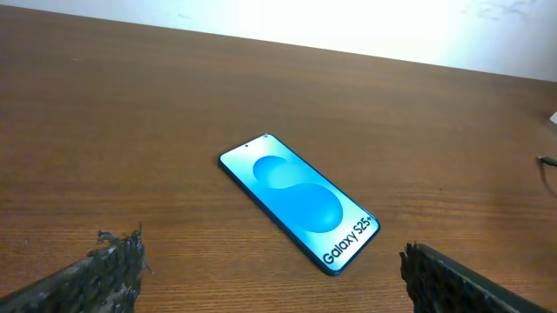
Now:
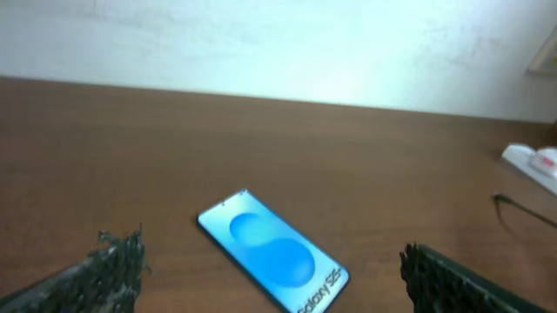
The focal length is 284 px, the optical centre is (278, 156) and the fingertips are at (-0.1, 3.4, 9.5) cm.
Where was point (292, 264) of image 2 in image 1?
[319, 210]
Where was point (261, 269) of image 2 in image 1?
[285, 213]
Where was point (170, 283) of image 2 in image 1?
[190, 219]
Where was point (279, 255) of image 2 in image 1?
[305, 199]
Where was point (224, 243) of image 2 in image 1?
[246, 183]
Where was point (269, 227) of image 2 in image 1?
[295, 171]
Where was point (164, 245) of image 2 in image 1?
[184, 182]
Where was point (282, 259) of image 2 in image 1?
[308, 204]
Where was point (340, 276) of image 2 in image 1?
[369, 224]
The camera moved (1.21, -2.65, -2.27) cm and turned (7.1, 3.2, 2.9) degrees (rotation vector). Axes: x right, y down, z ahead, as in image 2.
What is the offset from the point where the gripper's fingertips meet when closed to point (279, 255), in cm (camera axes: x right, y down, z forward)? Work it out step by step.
Match in image 1: (305, 199)
Lens distortion: small
Corrected for the turn = (305, 199) rotated by (-7.1, -3.2, -2.9) degrees = (293, 235)
Disparity in y = 235 - 255 = -20 px
Pixels from centre = 235 - 156 = 79 px
Depth = (focal length * move down - pixels from centre * move ahead) / disparity = (284 * (-2.65) - 79 * (-2.27)) / (-20) = (-752.6 - (-179.33)) / (-20) = -573.27 / (-20) = 28.7 cm
Right of the camera = (x - centre x) * depth / focal length = (279 - 278) * 28.7 / 284 = 0.1 cm
Down from the camera = (y - centre y) * depth / focal length = (255 - 156) * 28.7 / 284 = 10.0 cm
From the fingertips = (right, down, depth) - fingertips = (0.1, 10.0, 28.7) - (-0.1, 3.4, 9.5) = (0.2, 6.6, 19.2) cm
Would the fingertips close on that exact spot? no
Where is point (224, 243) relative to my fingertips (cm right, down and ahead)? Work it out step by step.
Match in image 1: (246, 183)
Lens distortion: small
Corrected for the turn = (246, 183) rotated by (-7.1, -3.2, -2.9) degrees = (231, 222)
Disparity in y = 222 - 243 = -21 px
Pixels from centre = 222 - 156 = 66 px
Depth = (focal length * move down - pixels from centre * move ahead) / disparity = (284 * (-2.65) - 66 * (-2.27)) / (-21) = (-752.6 - (-149.82)) / (-21) = -602.78 / (-21) = 28.7 cm
Right of the camera = (x - centre x) * depth / focal length = (224 - 278) * 28.7 / 284 = -5.5 cm
Down from the camera = (y - centre y) * depth / focal length = (243 - 156) * 28.7 / 284 = 8.8 cm
From the fingertips = (right, down, depth) - fingertips = (-5.5, 8.8, 28.7) - (-0.1, 3.4, 9.5) = (-5.4, 5.4, 19.2) cm
Would the fingertips close on that exact spot? no
